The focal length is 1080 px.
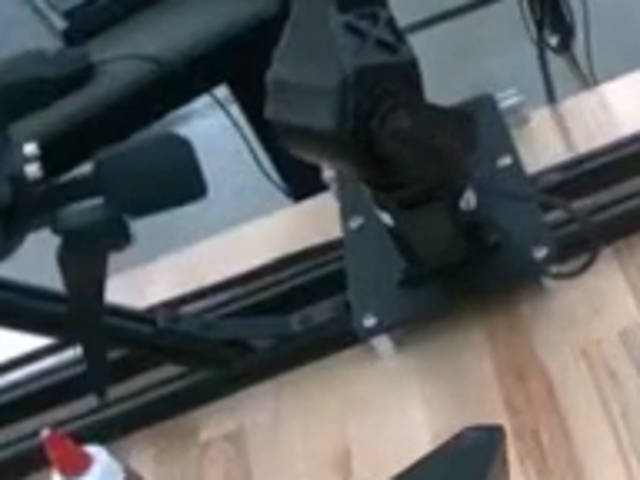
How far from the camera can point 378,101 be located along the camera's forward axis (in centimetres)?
57.6

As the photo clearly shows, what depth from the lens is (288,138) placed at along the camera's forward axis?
23.85 inches

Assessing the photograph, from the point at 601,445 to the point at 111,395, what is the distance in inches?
12.67

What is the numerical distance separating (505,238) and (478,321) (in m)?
0.052

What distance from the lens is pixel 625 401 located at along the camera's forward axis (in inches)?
21.14

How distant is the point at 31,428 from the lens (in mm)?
720

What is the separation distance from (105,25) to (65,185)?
0.623 metres

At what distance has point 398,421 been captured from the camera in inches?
23.65

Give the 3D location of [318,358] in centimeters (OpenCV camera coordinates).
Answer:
(0.2, 7.1, 67.4)

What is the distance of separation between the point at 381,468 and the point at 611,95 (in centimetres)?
34.1

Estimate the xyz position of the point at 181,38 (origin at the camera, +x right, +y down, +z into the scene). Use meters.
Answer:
(-0.109, -0.171, 0.994)

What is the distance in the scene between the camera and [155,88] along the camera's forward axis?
98.1cm

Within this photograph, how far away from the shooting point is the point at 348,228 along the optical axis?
2.365ft

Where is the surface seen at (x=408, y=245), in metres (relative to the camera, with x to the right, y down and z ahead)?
(0.054, 0.003, 0.656)

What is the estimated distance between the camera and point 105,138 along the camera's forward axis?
38.72 inches

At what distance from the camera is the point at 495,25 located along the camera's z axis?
2736 mm
